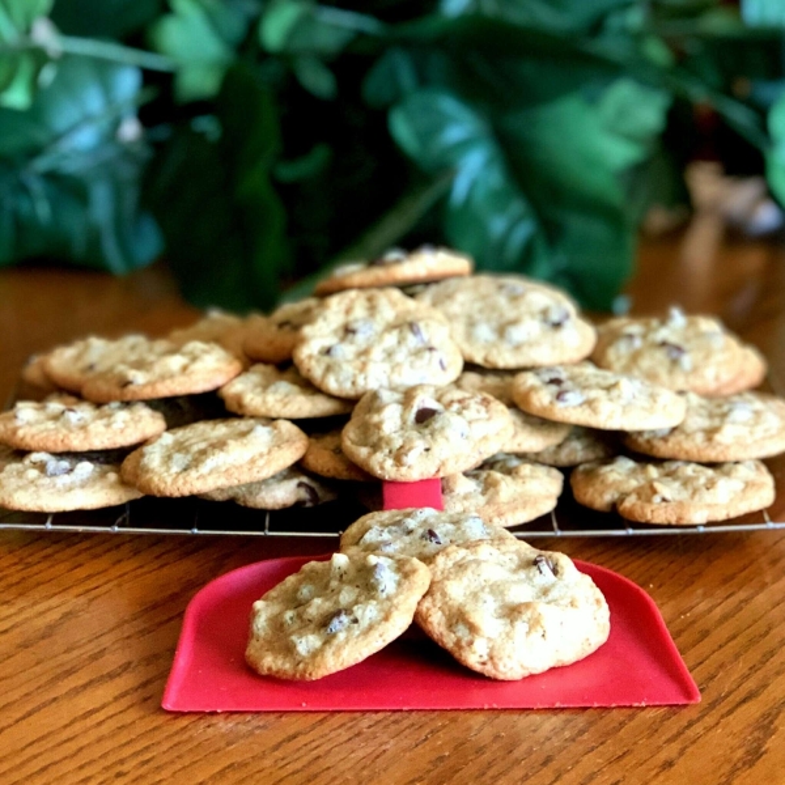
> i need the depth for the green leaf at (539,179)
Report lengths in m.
0.841
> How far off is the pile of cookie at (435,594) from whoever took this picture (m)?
0.496
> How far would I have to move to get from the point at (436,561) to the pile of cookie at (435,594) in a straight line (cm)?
1.4
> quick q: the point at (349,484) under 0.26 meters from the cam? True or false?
false
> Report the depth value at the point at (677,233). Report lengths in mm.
1048
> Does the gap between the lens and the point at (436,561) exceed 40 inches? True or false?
false
